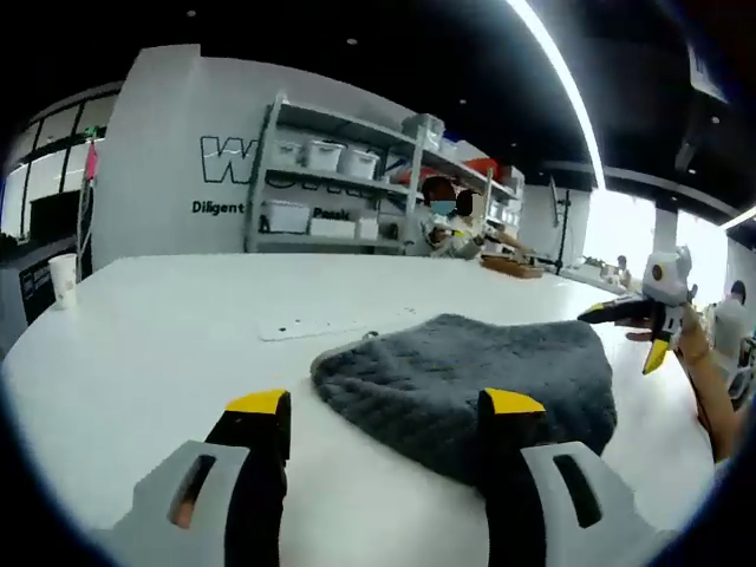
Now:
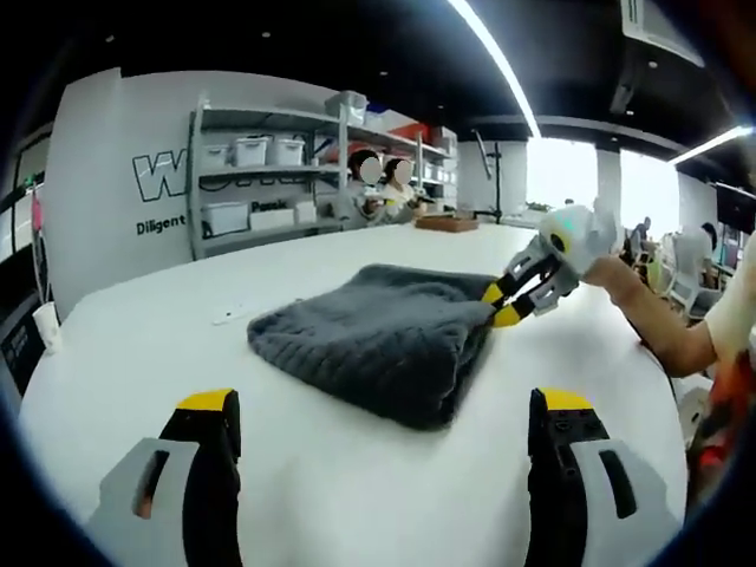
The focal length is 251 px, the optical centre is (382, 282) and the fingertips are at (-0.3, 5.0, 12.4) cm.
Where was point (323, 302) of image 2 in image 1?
[408, 344]
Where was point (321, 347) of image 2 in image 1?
[428, 410]
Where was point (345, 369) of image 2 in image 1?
[458, 440]
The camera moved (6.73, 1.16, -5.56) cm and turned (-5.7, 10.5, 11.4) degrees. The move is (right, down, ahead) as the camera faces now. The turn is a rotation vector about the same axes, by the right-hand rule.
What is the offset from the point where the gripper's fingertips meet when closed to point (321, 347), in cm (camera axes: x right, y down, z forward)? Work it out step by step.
Match in image 1: (428, 410)
Lens distortion: too large to triangulate
Depth by eye ≈ 20.8 cm
Right of the camera ≈ -5.2 cm
Down from the camera ≈ 5.6 cm
From the fingertips = (right, down, depth) - fingertips = (-5.2, 5.6, 20.8) - (-0.3, 5.0, 12.4) = (-4.9, 0.6, 8.4) cm
Between the fingers? no
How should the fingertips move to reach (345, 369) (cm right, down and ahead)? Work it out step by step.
Match in image 1: (458, 440)
Lens distortion: too large to triangulate
Depth by eye ≈ 18.9 cm
Right of the camera ≈ -2.9 cm
Down from the camera ≈ 6.8 cm
From the fingertips = (right, down, depth) - fingertips = (-2.9, 6.8, 18.9) - (-0.3, 5.0, 12.4) = (-2.6, 1.8, 6.5) cm
Between the fingers? no
